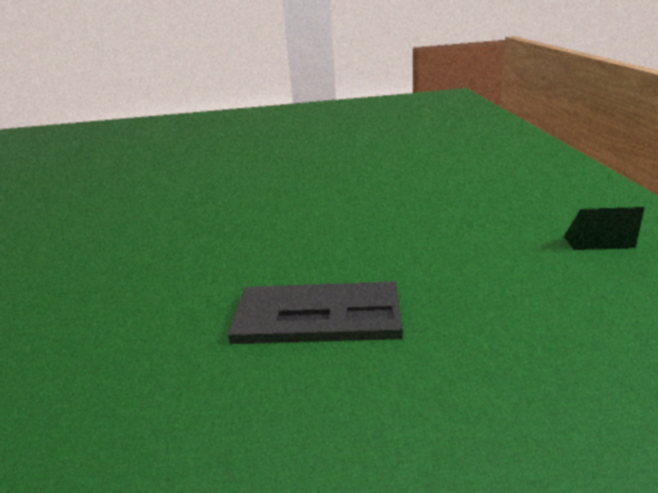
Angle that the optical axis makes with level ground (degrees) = 27°
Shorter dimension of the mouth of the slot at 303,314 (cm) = 1.6 cm
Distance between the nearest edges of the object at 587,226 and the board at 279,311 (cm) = 19.0 cm
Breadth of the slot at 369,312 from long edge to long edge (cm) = 1.9 cm
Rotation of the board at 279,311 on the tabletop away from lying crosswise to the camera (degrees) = 2°
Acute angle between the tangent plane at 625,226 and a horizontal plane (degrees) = 90°
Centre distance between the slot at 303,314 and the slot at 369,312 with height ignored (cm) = 5.5 cm
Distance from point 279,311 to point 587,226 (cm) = 31.0 cm
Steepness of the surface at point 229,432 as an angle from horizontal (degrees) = 0°
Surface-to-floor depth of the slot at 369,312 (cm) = 0.4 cm
